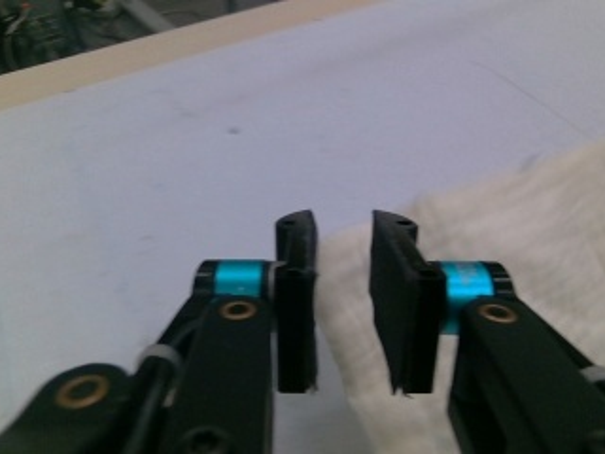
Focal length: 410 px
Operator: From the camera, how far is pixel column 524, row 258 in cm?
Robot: 20.5 cm
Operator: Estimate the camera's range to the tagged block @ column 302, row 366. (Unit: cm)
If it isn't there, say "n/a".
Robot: n/a
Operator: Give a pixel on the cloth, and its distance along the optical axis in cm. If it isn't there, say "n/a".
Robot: column 564, row 218, 22.1 cm
